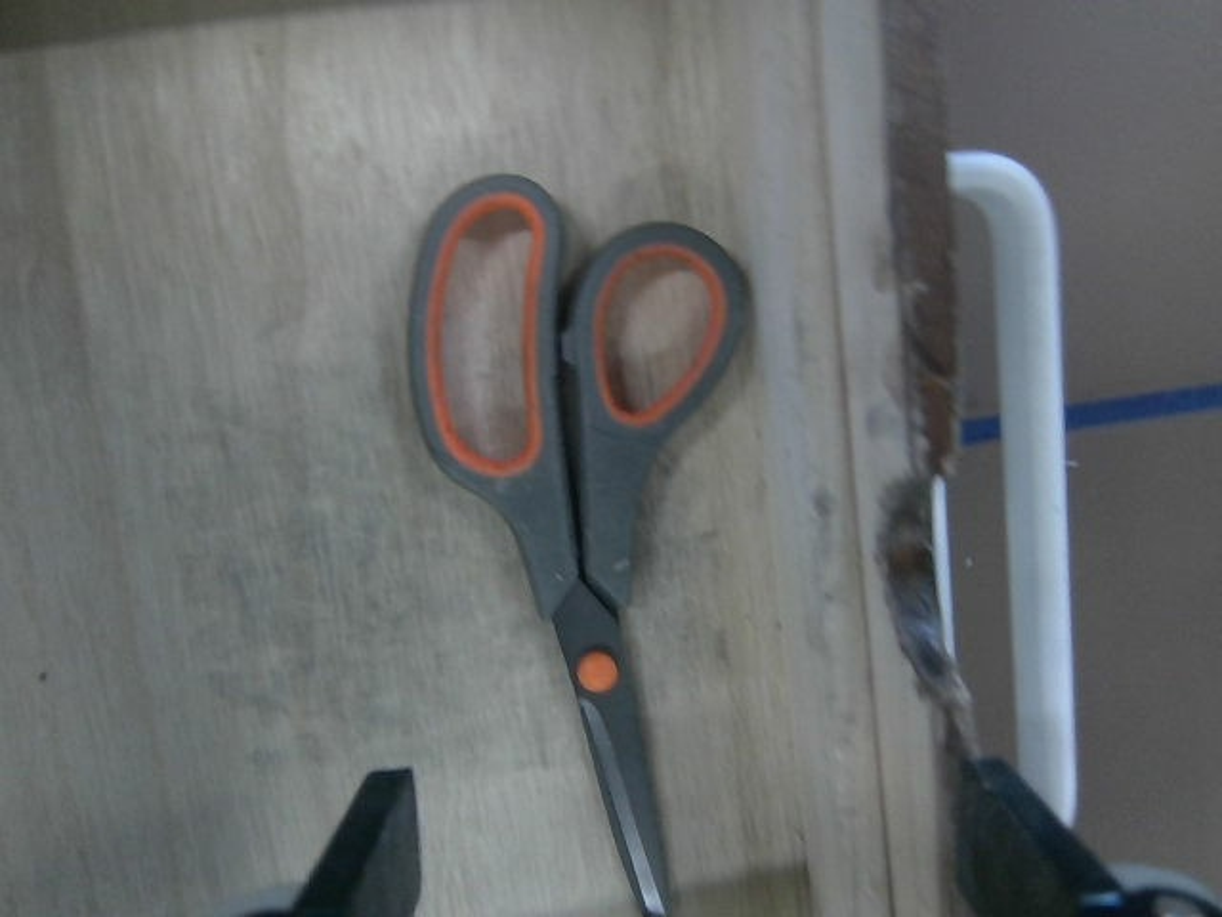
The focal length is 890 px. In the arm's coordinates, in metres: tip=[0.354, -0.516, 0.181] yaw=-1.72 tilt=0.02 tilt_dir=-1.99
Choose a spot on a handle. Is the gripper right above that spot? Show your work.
Handle: pixel (524, 486)
Going straight down, the gripper lands at: (659, 659)
Gap right in the picture ≈ -0.032 m
Gap up in the picture ≈ 0.048 m
Picture right, in the arm's axes = (cos(yaw), sin(yaw)) = (cos(-1.72), sin(-1.72)) = (-0.149, -0.989)
Picture up, in the arm's axes = (-sin(yaw), cos(yaw)) = (0.989, -0.149)
Move = gap right × picture right + gap up × picture up = -0.032 × (-0.149, -0.989) + 0.048 × (0.989, -0.149) = (0.052, 0.024) m
Target = tip + move = (0.354, -0.516) + (0.052, 0.024) = (0.406, -0.492) m
Distance to move = √(0.052² + 0.024²) = 0.057 m
Lined up (within 0.02 m)? 0.057 ≥ 0.02, so no
